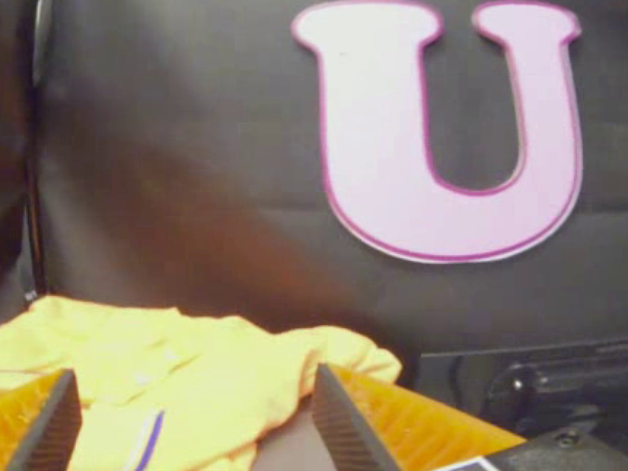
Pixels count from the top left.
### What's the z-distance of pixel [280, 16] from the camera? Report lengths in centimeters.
about 41.7 cm

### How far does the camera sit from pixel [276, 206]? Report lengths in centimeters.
about 43.5 cm

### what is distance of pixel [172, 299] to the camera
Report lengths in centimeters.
about 47.3 cm

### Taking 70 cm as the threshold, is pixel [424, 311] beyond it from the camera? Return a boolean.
false

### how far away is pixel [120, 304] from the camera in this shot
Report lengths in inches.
about 19.2 in

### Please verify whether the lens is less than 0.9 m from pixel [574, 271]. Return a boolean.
true

